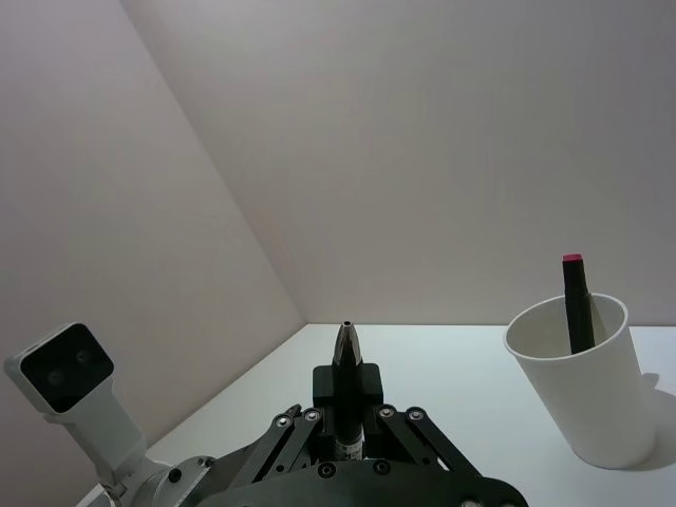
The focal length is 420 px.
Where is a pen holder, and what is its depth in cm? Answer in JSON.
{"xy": [589, 390], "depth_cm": 28.5}
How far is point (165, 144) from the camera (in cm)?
80.7
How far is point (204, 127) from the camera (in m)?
0.83
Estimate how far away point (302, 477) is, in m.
0.10
